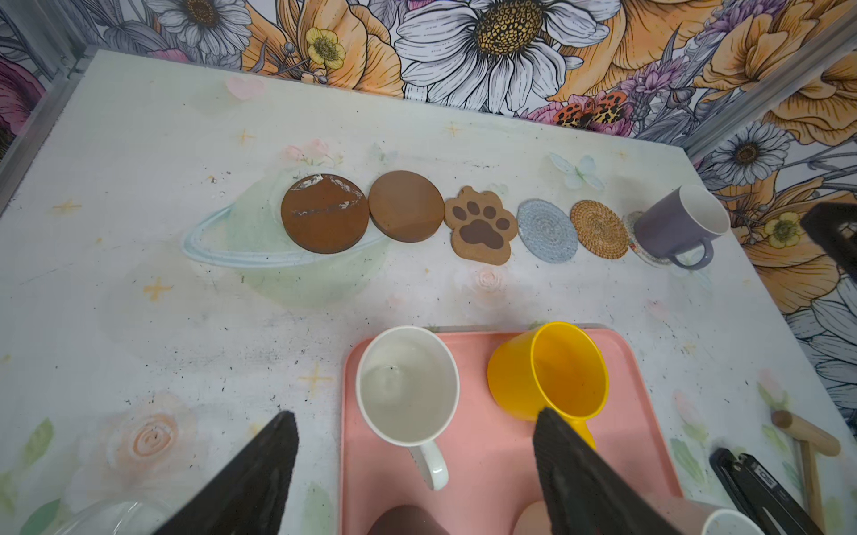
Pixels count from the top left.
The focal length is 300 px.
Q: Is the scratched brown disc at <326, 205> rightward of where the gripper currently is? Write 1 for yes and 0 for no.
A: 0
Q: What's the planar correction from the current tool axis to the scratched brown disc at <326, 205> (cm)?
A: Move 11.4 centimetres left and 3.0 centimetres down.
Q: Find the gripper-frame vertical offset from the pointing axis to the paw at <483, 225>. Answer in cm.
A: The gripper should go 7.3 centimetres down.
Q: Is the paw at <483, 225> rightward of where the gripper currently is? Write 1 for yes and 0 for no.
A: 1
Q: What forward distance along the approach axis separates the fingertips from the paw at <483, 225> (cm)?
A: Around 35.8 centimetres forward.
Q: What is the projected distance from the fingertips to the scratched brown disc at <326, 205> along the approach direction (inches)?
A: 12.5 inches along the approach axis.
